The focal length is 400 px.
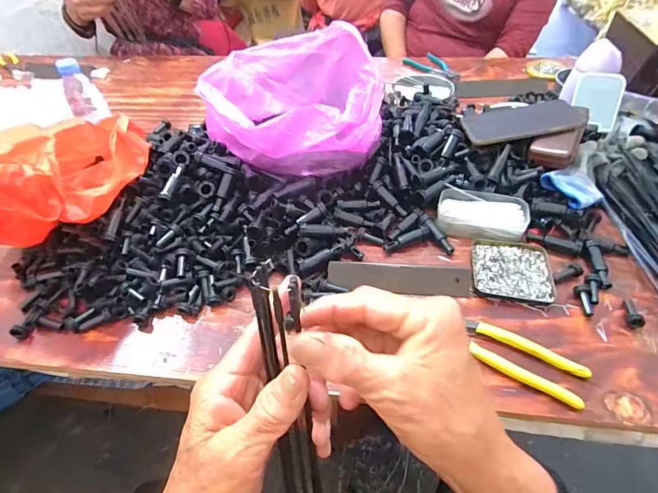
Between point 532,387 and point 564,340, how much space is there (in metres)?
0.078

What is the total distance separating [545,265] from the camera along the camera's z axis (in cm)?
51.9

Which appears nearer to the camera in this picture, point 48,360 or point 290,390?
point 290,390

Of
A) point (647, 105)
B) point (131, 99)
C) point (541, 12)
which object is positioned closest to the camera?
point (647, 105)

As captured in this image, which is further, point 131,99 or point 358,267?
point 131,99

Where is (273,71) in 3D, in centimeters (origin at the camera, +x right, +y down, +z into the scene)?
(-8.5, -27.0, 61.8)

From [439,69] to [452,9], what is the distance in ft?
1.029

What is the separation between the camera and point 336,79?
644 millimetres

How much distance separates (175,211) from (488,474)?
0.492 meters

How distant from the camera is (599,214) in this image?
56.9 cm

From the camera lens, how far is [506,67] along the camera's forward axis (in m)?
0.944

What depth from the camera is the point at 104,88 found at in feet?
3.196

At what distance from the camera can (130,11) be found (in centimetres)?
115.5

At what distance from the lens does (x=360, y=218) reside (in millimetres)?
575

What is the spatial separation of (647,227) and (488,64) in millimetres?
585

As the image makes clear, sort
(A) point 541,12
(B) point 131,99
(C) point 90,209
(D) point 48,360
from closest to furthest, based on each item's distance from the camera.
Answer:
1. (D) point 48,360
2. (C) point 90,209
3. (B) point 131,99
4. (A) point 541,12

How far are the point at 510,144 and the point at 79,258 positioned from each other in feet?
2.048

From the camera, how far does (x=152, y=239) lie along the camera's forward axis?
1.758 ft

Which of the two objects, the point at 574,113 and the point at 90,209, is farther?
the point at 574,113

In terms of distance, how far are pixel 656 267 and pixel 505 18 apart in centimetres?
85.1

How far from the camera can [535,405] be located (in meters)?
0.409

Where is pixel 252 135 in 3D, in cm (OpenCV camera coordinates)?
(-10.1, -14.7, 53.3)

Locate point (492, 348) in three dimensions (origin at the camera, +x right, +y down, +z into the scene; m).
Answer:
(0.183, 0.114, 0.449)
